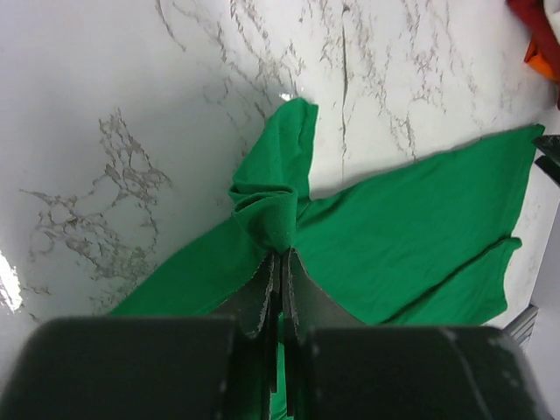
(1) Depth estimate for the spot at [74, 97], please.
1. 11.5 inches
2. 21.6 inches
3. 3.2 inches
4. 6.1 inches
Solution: 4
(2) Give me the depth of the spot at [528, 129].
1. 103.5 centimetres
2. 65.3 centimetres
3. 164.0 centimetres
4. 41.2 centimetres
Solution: 4
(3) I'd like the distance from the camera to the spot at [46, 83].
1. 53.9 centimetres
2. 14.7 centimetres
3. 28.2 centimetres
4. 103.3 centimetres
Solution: 2
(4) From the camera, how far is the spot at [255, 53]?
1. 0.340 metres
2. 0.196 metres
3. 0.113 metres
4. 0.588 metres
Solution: 2
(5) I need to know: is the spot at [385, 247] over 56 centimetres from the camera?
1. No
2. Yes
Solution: 1
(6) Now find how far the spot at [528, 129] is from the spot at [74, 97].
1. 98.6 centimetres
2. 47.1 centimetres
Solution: 2
